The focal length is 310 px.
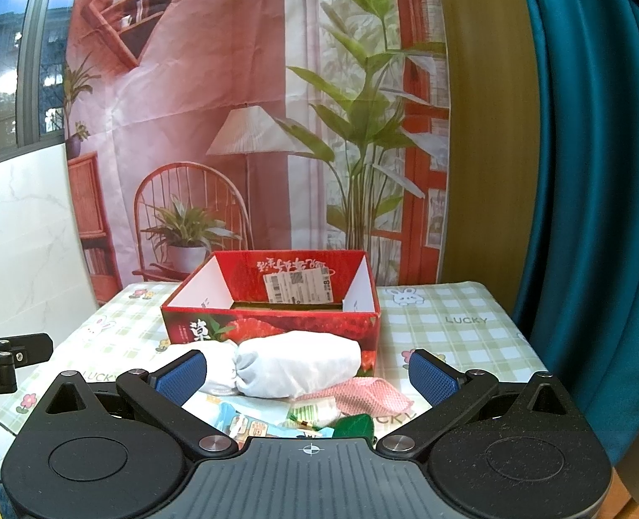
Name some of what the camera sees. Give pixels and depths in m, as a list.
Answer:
- nubby pink woven cloth (374,396): 0.366 m
- glossy printed cardboard box (272,326): 0.405 m

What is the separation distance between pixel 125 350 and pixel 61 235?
0.88 m

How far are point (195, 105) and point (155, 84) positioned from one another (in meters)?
0.17

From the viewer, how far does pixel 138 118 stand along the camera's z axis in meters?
0.77

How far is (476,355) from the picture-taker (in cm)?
48.3

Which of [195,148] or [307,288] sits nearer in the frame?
[307,288]

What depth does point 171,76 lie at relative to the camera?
711mm

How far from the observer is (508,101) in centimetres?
61.2

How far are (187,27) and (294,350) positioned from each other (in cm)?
90.1

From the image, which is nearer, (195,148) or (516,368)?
(516,368)

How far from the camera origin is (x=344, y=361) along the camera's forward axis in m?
0.34

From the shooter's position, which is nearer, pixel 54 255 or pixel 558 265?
pixel 558 265

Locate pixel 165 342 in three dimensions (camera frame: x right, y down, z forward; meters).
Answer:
(-0.299, 0.159, 0.540)

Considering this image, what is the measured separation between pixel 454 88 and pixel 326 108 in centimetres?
32.4

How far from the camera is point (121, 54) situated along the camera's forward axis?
0.69 meters

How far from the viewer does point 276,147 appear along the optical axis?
0.76m

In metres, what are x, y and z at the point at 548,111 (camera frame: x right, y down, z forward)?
(0.537, -0.355, 0.522)

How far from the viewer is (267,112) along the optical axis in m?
0.72
